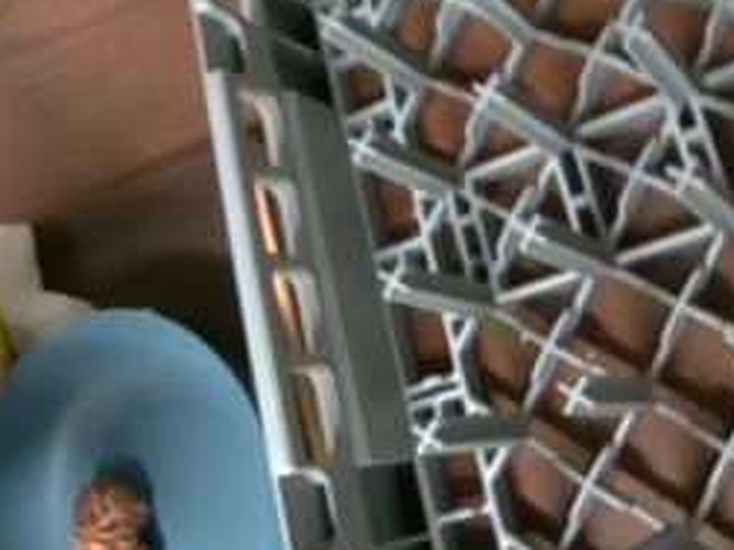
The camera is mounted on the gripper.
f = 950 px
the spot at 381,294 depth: 42 cm.
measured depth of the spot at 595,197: 38 cm.
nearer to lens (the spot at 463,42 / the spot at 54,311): The spot at 463,42.
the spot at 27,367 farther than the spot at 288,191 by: 9 cm.
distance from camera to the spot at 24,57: 59 cm.
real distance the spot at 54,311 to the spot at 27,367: 4 cm.
